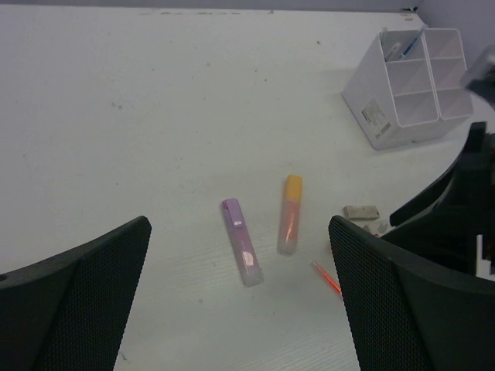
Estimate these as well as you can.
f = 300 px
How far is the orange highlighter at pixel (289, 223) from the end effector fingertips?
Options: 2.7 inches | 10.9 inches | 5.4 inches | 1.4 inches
10.9 inches
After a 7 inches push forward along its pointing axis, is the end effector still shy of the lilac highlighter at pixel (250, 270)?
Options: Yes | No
No
